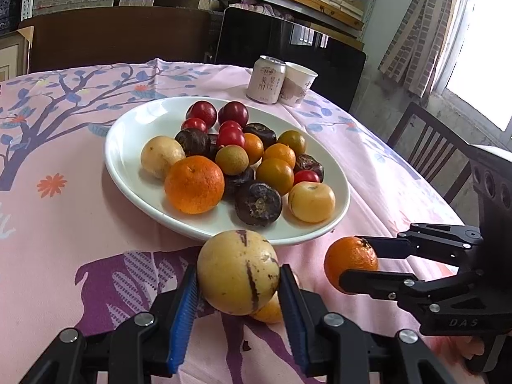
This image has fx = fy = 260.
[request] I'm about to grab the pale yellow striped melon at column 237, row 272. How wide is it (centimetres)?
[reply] about 3.6 cm
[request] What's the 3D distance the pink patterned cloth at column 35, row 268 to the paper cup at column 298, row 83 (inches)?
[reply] about 20.2 in
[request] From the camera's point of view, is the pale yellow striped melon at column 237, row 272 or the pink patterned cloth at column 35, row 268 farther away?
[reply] the pink patterned cloth
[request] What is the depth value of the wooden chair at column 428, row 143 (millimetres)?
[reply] about 740 mm
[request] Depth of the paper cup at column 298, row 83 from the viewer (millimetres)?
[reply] about 461 mm
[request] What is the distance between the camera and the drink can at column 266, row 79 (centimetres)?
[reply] about 44.0 cm
